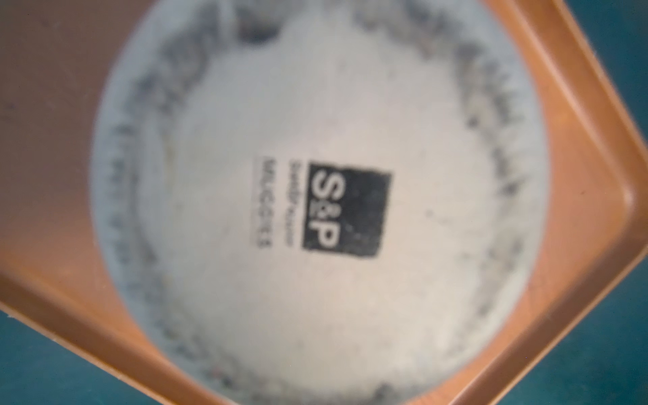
The camera sees the surface at (77, 269) at a depth of 11.4 cm.
The surface at (578, 79) lies at roughly 11.7 cm from the camera.
The estimated distance from the surface at (77, 269) to the surface at (578, 79) is 27.0 cm.
The actual distance between the surface at (53, 342) and the surface at (101, 76) is close to 13.1 cm.
A string stretched from the surface at (555, 58) to the surface at (87, 315) would measure 27.1 cm.
The surface at (511, 32) is at a depth of 11.3 cm.
